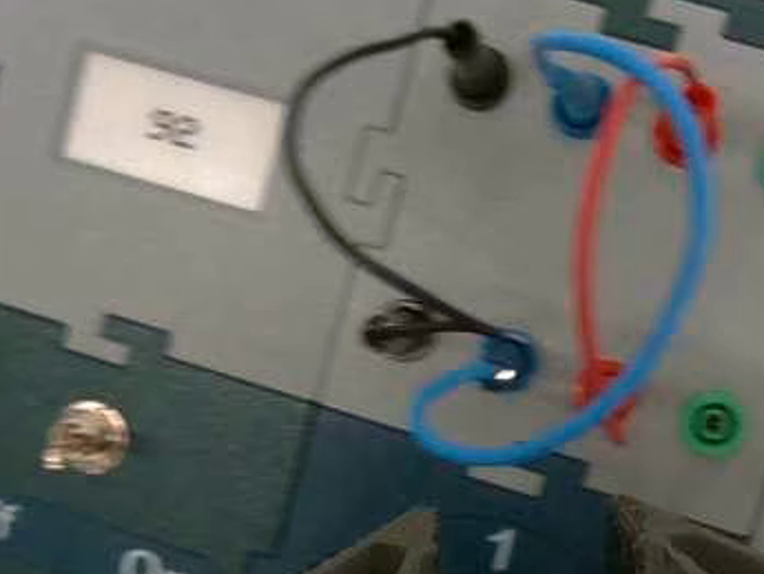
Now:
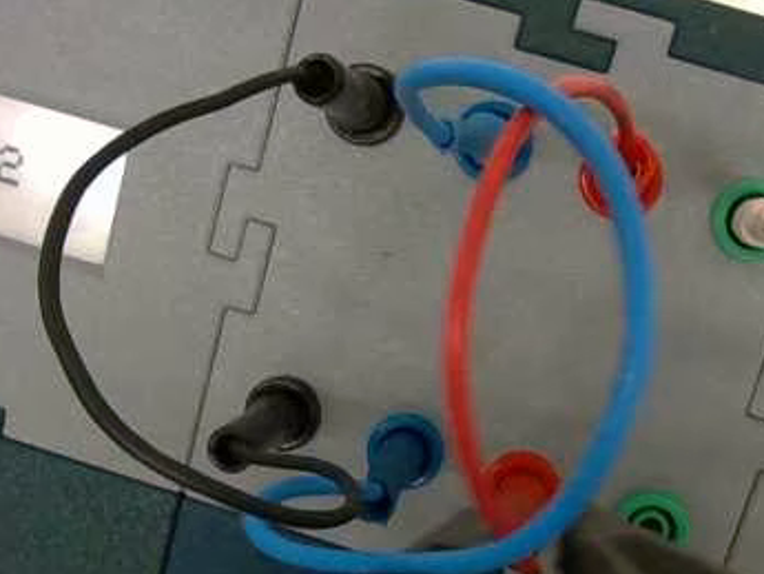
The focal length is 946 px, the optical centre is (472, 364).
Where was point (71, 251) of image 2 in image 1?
[235, 201]
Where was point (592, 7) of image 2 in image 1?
[661, 0]
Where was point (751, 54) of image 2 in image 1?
out of view
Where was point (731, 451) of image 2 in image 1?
out of view
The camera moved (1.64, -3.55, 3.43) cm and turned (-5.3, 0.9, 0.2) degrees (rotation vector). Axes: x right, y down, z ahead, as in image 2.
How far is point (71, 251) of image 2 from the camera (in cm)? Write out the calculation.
In image 1: (235, 201)
Lens distortion: small
Corrected for the turn = (235, 201) rotated by (5.3, -0.9, -0.2) degrees = (213, 109)
Shift in x = 213 − 71 = 142 px
Pixels from centre = 213 − 472 = -259 px
Depth = (focal length × move right − pixels from centre × move ahead) ÷ shift = (946 × 1.64 − (-259) × 3.43) ÷ 142 = (1551.44 − (-888.37)) ÷ 142 = 2439.81 ÷ 142 = 17.2 cm
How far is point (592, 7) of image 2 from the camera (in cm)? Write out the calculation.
In image 1: (661, 0)
Lens distortion: small
Corrected for the turn = (661, 0) rotated by (5.3, -0.9, -0.2) degrees = (652, -104)
Shift in y = -104 − 7 = -111 px
Pixels from centre = -104 − 364 = -468 px
Depth = (focal length × move down − pixels from centre × move ahead) ÷ shift = (946 × (-3.55) − (-468) × 3.43) ÷ (-111) = (-3358.3 − (-1605.24)) ÷ (-111) = -1753.06 ÷ (-111) = 15.8 cm
